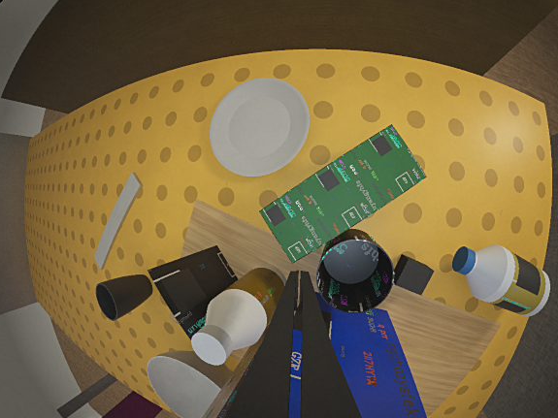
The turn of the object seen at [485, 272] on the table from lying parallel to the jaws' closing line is 20 deg.
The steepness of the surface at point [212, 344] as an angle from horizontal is 0 deg.
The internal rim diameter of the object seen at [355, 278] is 6.6cm.
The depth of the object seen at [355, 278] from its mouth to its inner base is 7.6cm.
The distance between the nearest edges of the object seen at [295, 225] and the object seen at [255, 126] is 3.6cm.
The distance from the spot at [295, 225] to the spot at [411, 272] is 14.0cm.
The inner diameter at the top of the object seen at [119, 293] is 5.5cm.
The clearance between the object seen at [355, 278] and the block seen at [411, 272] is 2.2cm.
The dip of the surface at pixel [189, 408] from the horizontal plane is 68 deg.
